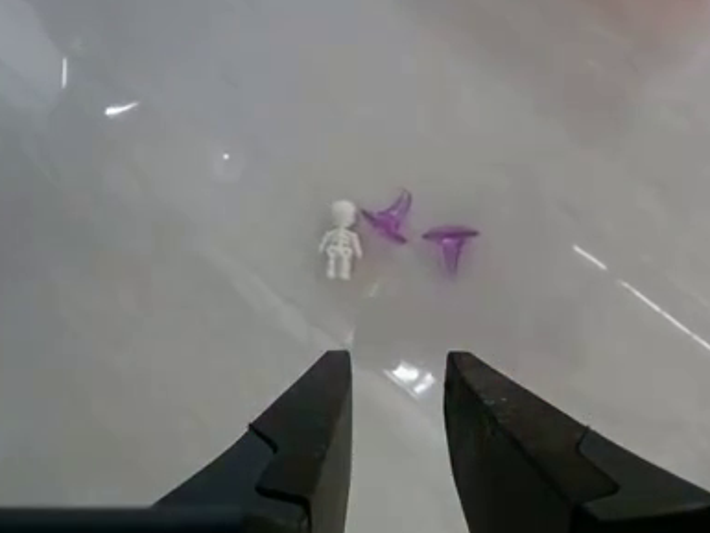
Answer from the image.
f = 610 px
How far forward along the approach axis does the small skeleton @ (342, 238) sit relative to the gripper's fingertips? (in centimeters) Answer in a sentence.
In the pointing direction, the distance still to close between the jaws and the small skeleton @ (342, 238) is 16.5 cm.
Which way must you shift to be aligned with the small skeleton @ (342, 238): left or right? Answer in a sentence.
Compared with the jaws, the small skeleton @ (342, 238) is off to the left.
